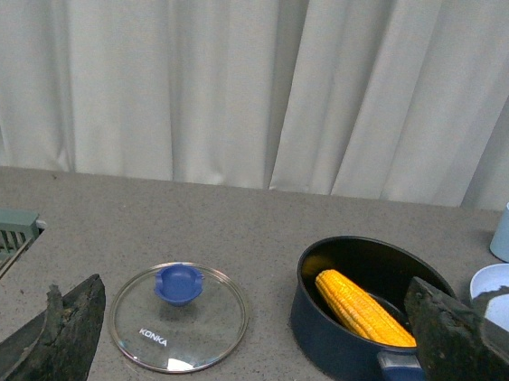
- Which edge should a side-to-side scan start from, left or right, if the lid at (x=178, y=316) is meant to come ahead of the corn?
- Left
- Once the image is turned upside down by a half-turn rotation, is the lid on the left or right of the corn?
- Right
